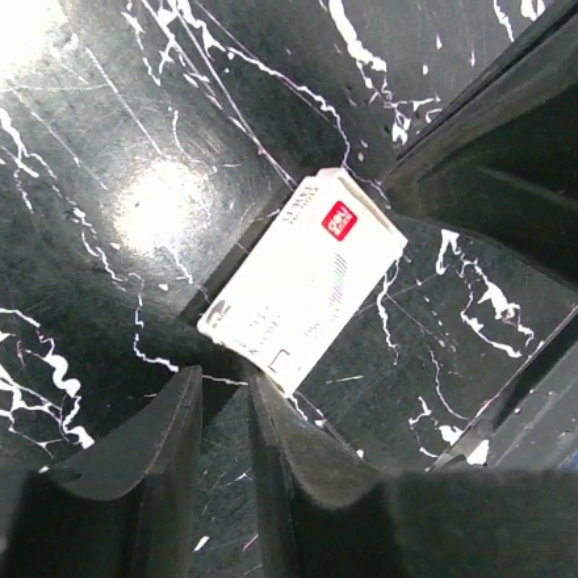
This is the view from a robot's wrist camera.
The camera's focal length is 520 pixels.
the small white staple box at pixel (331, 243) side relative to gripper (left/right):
Right
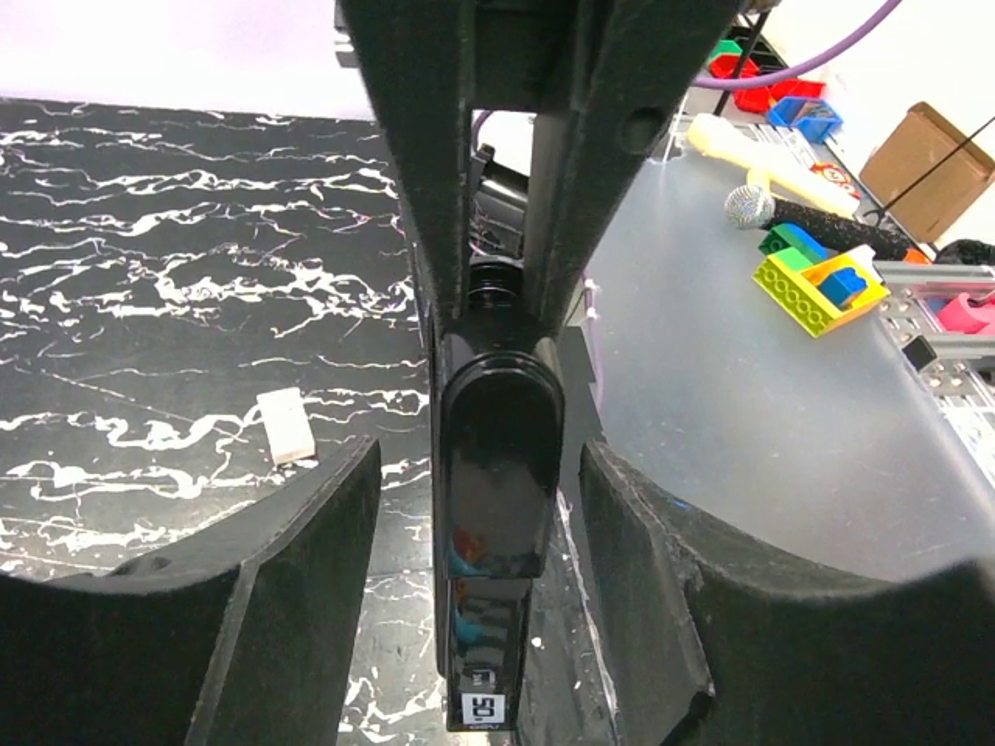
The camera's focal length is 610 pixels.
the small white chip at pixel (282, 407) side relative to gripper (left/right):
Left
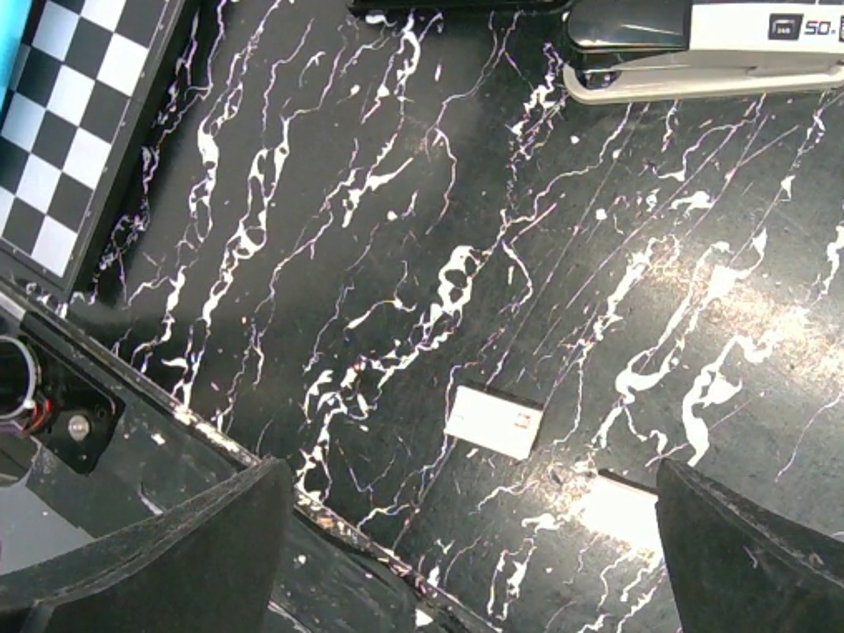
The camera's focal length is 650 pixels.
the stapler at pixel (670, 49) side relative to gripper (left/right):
Right
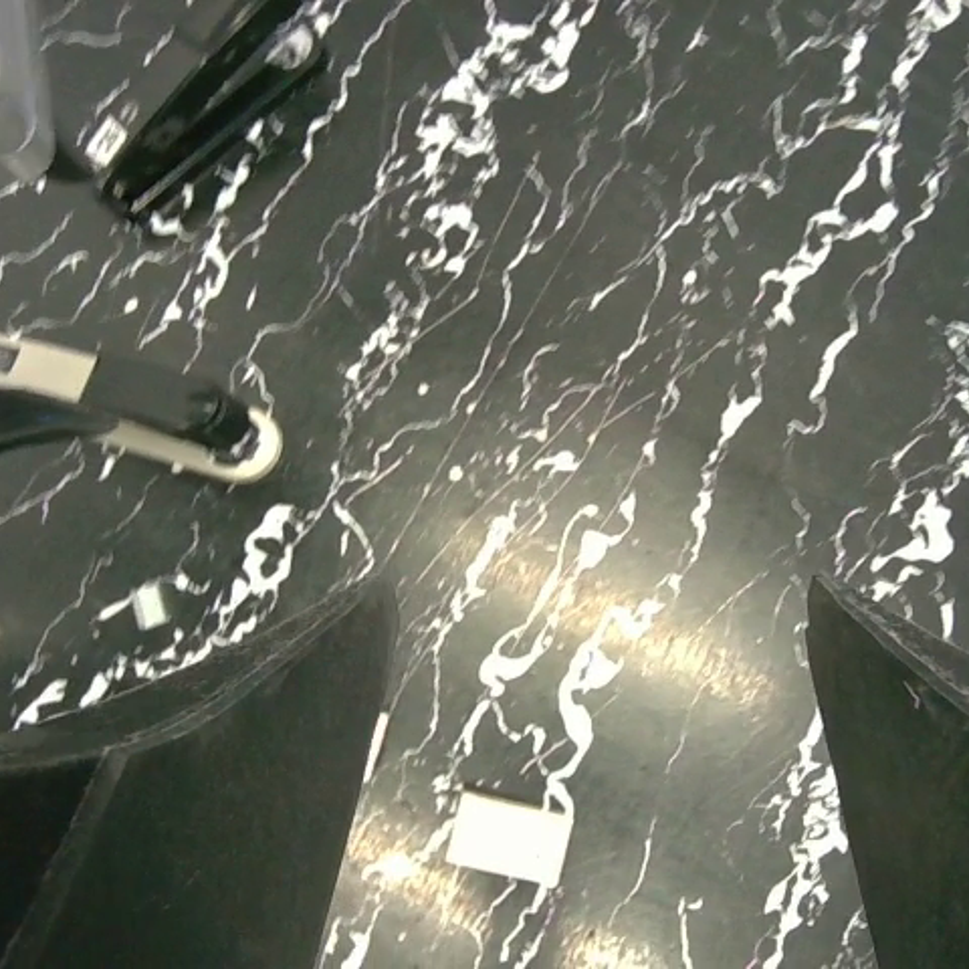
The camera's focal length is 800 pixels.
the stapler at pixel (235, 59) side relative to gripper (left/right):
Left
